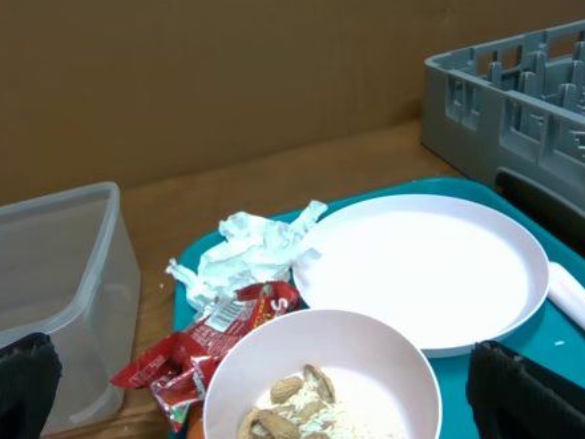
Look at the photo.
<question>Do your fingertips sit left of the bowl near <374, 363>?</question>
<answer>Yes.</answer>
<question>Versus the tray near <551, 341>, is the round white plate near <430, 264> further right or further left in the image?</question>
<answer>left</answer>
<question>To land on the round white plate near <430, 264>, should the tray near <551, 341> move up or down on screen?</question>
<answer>up</answer>
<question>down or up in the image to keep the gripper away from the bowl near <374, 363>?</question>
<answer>up</answer>
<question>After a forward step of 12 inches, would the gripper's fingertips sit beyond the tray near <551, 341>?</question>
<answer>Yes.</answer>
